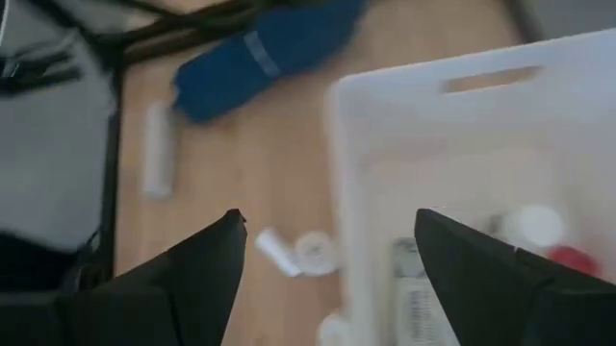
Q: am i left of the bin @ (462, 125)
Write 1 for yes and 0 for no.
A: 1
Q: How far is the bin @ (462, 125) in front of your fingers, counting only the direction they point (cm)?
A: 29.6 cm
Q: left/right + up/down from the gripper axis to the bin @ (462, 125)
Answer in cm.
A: 19.0 cm right, 2.7 cm down
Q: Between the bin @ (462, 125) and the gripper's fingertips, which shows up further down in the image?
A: the gripper's fingertips
